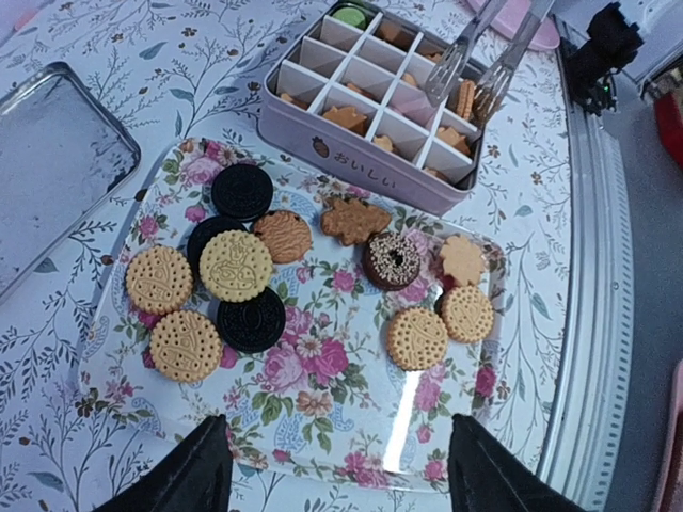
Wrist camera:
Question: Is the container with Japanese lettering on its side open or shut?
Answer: It is open, with its compartments showing.

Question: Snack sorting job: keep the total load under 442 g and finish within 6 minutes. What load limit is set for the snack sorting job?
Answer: Under 442 g

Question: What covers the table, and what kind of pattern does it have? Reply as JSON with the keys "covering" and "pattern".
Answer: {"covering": "tablecloth", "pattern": "leafy sprigs"}

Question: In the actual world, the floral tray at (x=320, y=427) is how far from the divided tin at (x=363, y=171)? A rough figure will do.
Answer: It's about 8 in.

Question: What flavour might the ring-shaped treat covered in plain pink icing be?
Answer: The ring-shaped treat isn't pink; it is dark brown with pale sprinkles on top.

